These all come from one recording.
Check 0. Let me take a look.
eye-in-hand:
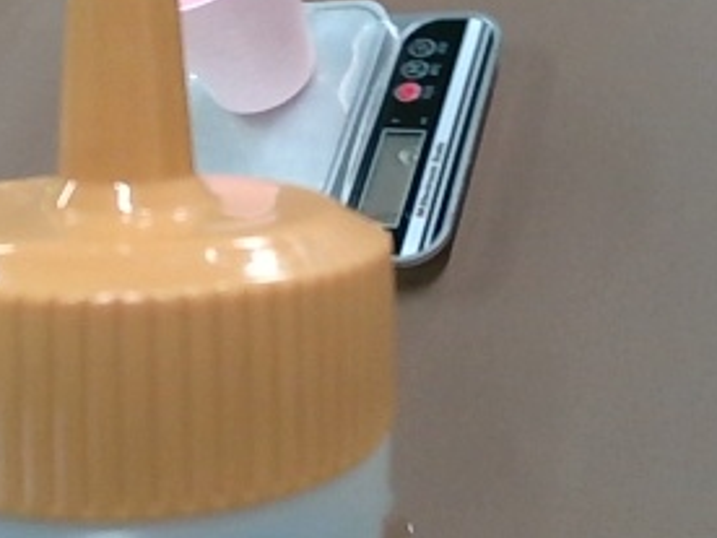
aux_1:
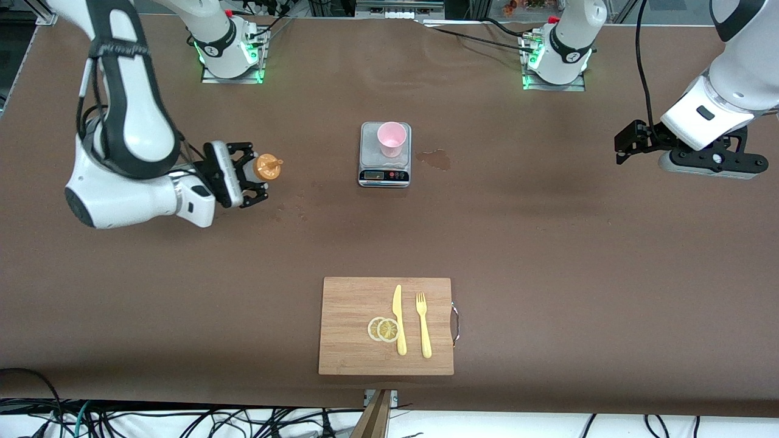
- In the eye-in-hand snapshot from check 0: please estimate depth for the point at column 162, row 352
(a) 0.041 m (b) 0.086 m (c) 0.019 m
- (b)
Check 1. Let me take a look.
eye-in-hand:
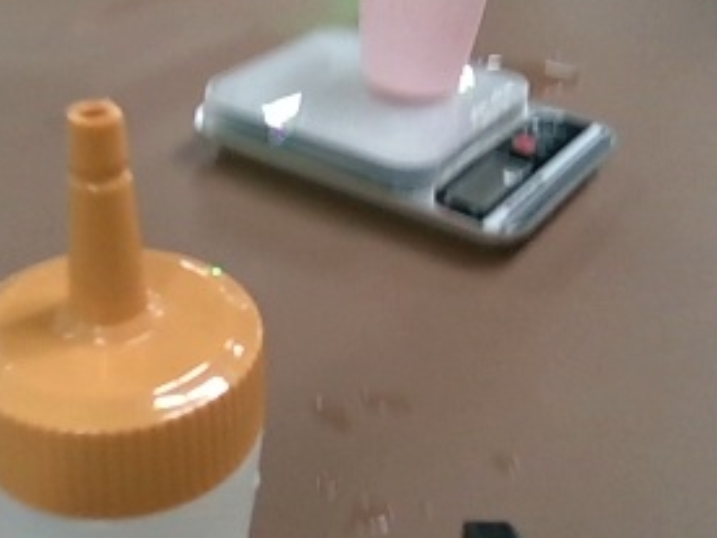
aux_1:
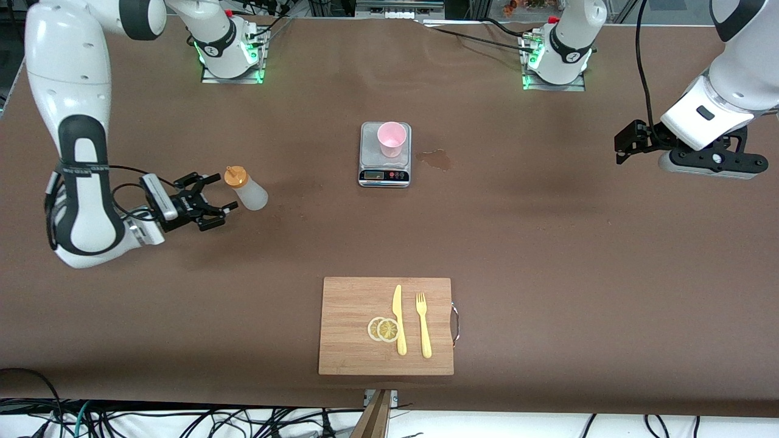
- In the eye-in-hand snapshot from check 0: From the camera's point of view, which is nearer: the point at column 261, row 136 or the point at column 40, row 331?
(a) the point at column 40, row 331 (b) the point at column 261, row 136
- (a)
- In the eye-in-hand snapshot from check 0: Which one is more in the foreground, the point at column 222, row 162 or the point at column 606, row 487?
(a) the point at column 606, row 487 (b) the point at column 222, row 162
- (a)
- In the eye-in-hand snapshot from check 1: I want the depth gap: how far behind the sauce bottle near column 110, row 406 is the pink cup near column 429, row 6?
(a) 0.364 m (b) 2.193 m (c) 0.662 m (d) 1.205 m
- (a)
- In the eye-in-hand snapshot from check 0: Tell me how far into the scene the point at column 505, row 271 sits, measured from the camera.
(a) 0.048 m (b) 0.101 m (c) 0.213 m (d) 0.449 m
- (d)
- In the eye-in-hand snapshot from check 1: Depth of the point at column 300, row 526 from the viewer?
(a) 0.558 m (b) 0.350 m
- (b)
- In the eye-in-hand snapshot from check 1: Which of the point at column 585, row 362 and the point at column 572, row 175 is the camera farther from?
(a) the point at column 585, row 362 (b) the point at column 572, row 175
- (b)
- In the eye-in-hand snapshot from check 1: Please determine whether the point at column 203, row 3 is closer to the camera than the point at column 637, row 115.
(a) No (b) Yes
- (a)
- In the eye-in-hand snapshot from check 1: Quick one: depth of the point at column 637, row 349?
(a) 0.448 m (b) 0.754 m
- (a)
